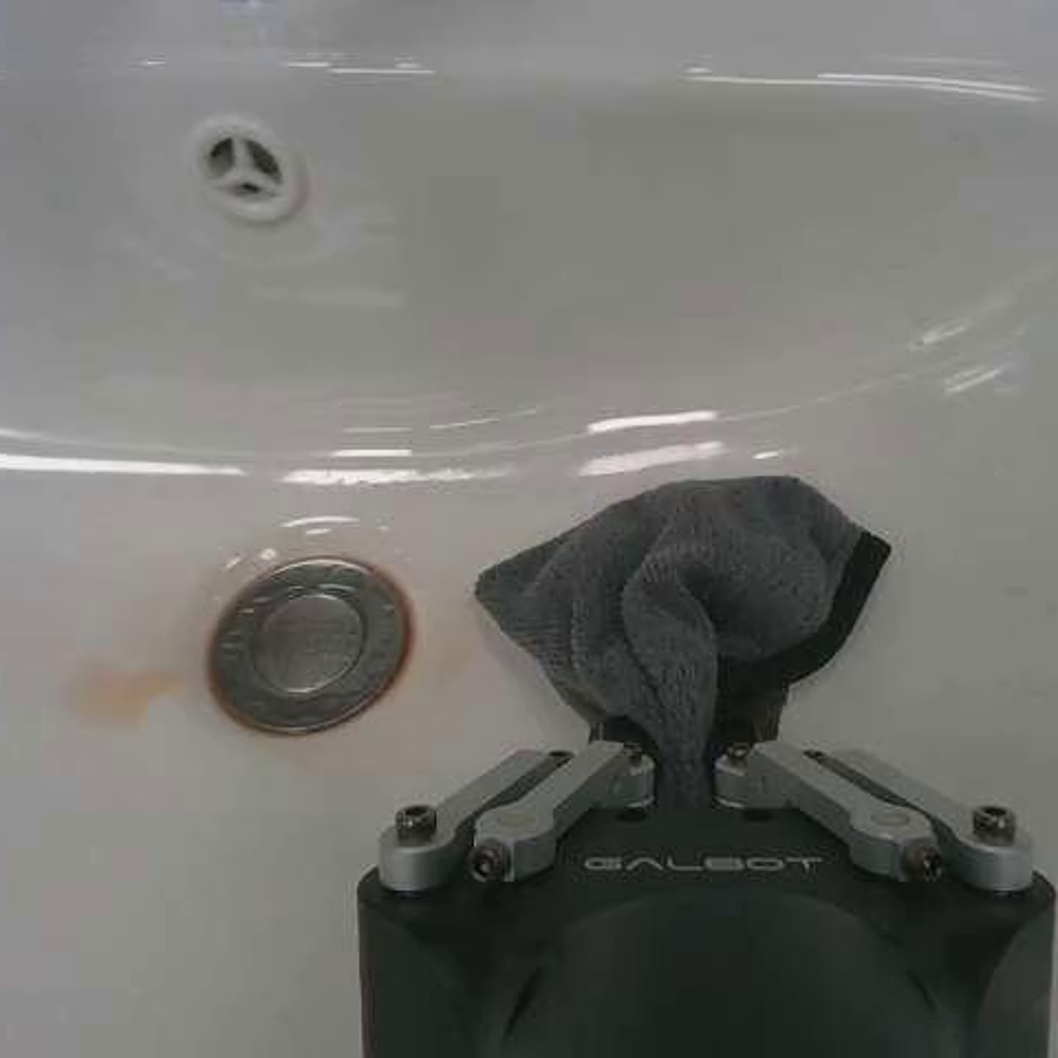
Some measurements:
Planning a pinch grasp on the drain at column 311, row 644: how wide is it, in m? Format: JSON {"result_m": 0.060}
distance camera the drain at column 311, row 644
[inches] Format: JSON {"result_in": 10.4}
